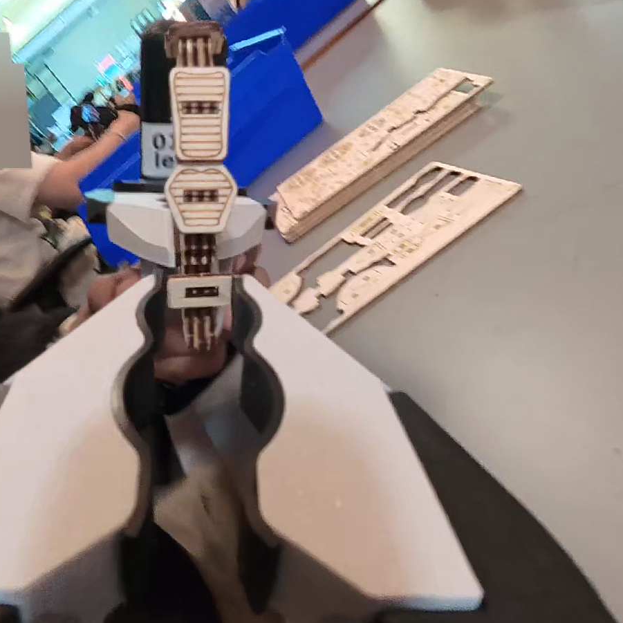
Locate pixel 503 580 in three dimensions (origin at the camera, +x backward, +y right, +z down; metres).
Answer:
(-0.070, 0.021, 0.032)

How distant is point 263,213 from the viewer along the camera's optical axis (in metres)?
0.229

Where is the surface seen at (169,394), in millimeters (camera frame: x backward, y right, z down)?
(-310, -85, 49)

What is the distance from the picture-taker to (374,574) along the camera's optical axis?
67 millimetres

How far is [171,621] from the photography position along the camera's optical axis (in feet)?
0.798

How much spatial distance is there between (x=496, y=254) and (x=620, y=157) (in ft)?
0.241

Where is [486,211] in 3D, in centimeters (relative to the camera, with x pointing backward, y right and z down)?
(-33.0, 8.8, -5.3)

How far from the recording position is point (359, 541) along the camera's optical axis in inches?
2.79

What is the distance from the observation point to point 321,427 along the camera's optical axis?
0.287 ft

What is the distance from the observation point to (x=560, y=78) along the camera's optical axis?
404 millimetres

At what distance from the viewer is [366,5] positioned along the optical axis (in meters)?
0.937

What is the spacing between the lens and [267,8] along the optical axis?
38.30 inches

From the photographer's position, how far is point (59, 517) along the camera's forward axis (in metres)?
0.066
